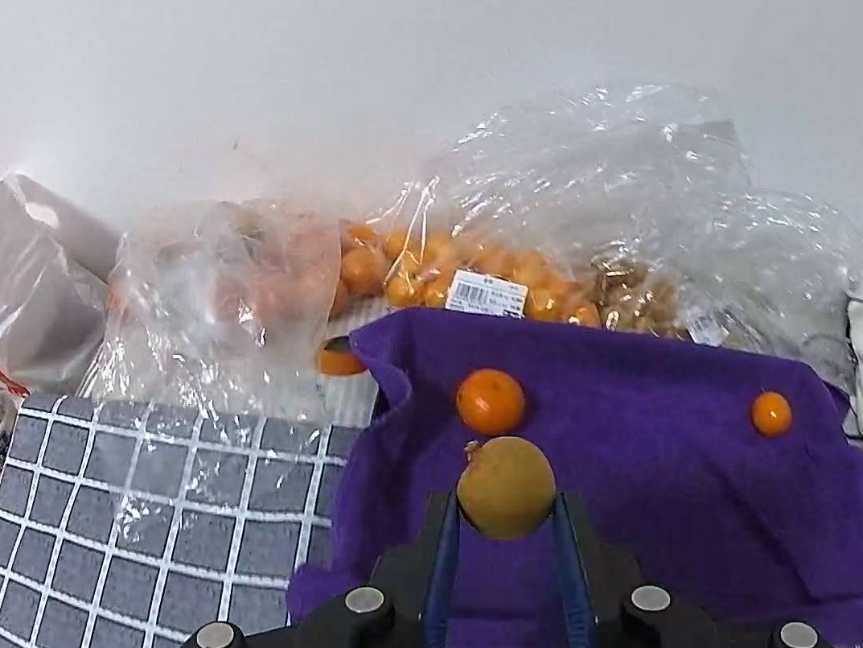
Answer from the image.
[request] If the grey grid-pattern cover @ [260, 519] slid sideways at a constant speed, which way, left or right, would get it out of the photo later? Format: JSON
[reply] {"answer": "right"}
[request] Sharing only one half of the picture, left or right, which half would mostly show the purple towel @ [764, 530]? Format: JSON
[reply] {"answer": "right"}
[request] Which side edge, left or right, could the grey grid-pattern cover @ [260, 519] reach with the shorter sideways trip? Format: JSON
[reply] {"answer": "left"}
